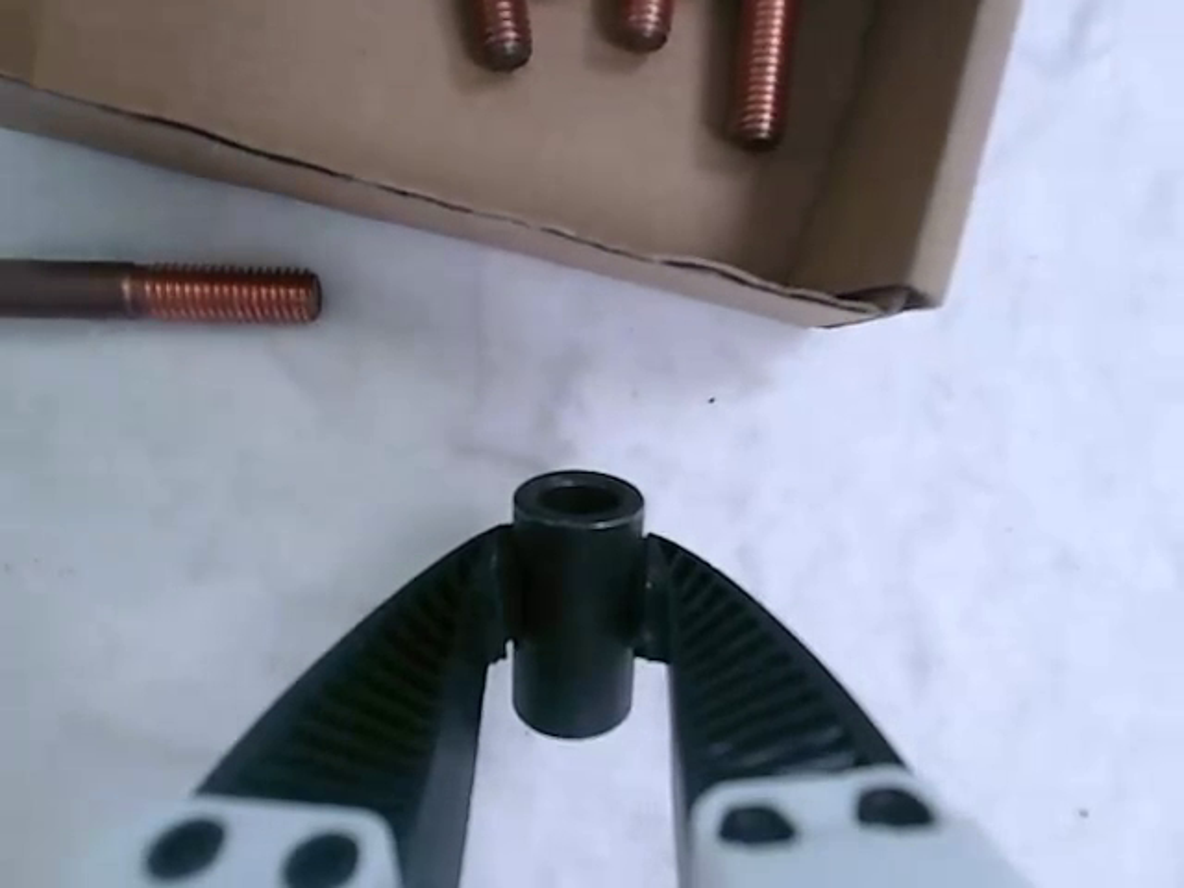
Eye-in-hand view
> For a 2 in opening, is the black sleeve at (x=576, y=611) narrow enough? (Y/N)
Y
